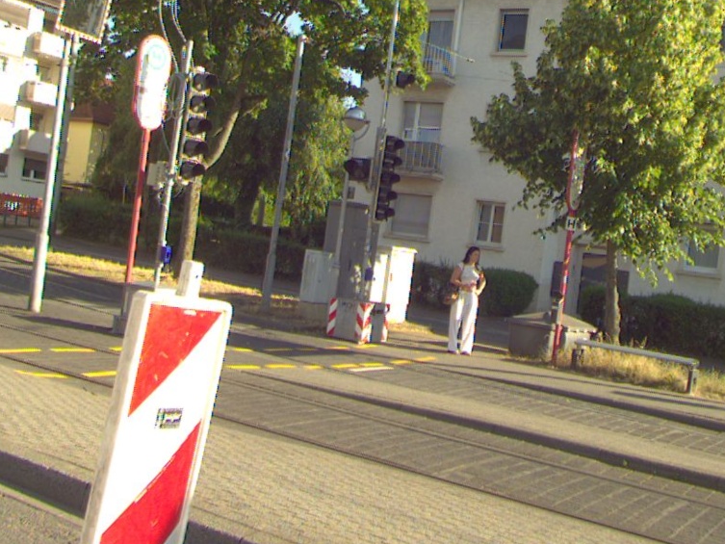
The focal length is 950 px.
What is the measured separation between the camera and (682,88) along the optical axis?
527 inches

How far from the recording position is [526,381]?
1302 centimetres

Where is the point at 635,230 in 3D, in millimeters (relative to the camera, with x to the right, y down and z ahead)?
(4529, -667, 15534)

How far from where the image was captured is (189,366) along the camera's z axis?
10.3 m

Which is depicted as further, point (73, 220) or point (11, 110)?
point (11, 110)

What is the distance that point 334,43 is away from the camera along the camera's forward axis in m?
20.0

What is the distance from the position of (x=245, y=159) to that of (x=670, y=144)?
2811cm

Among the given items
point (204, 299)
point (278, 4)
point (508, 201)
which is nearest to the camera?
point (204, 299)

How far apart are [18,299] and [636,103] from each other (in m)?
9.72

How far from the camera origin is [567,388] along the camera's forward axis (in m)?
12.7

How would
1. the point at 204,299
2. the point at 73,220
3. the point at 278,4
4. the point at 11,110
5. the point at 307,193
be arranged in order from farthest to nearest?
the point at 11,110, the point at 307,193, the point at 73,220, the point at 278,4, the point at 204,299

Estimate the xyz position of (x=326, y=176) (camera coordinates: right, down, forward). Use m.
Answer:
(-1.60, -4.18, 43.36)

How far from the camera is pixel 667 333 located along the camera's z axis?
22080 mm

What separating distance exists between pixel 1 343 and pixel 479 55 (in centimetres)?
2183

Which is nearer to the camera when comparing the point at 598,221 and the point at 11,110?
the point at 598,221

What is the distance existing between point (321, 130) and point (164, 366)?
112ft

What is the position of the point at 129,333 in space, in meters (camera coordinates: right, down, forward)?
(-2.88, 0.73, 11.96)

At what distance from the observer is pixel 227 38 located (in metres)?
20.2

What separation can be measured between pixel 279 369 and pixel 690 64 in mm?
7169

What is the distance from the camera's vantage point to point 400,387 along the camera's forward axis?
10893 mm

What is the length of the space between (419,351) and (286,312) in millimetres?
3254

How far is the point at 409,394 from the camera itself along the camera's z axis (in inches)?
401
